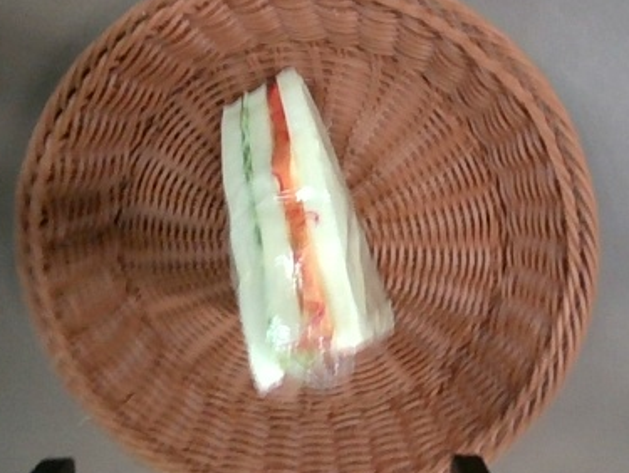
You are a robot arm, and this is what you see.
Could you tell me how far apart the basket at (118, 135) and the sandwich at (292, 235) really are? Tell me briefly.
Roughly 13.1 cm.
What distance is the spot at (520, 104) from the camera at? Tell me briefly.
Approximately 29.9 cm.
Tell me how far into the scene the basket at (118, 135) sits, measured from the camera. Tell me briefly.
It's roughly 35.1 cm from the lens.
How far into the scene is the sandwich at (292, 235), counting from the camera? Tell me briefly.
Approximately 27.9 cm.
dist the spot at (384, 304) to the spot at (89, 160)? Tell me briefly.
Close to 17.1 cm.
Where along the depth axis is the spot at (618, 395), counting from the camera? Tell me briefly.
That's 39.0 cm.
distance camera the spot at (173, 321)
Tell me briefly.
It's 39.2 cm away.
what is distance of the spot at (532, 292) to the camera
Tell me briefly.
I'd say 34.3 cm.
